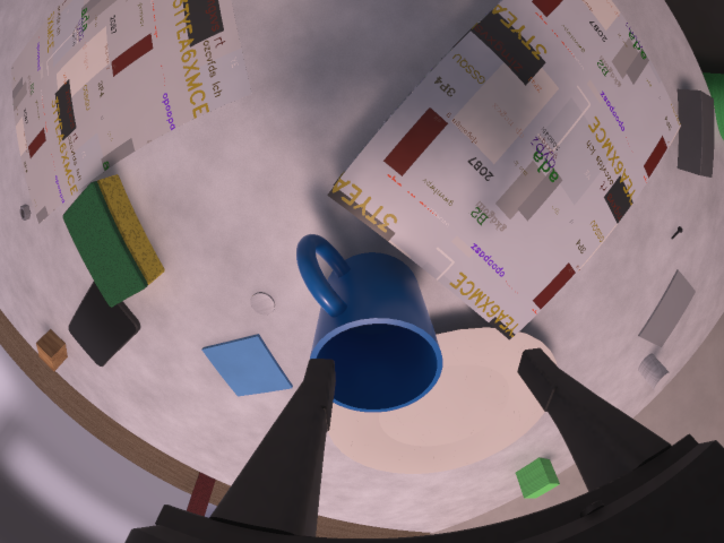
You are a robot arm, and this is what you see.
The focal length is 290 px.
[request] is the coin at (263, 303) nearer to camera compared to the plate at (451, 412)
[reply] yes
[request] What's the 3D distance the phone at (102, 326) to pixel (230, 459) in mm? Roughly is fine. Digits only.
[reply] 260
[request] I'm checking: the book at (516, 154) further than 80mm from the camera?
[reply] yes
[request] Is pixel (399, 33) out past 80mm from the camera?
[reply] yes
[request] Can you tell how far the sponge at (112, 240) is from the camera in mm? Roughly is fine. Digits only.
[reply] 160
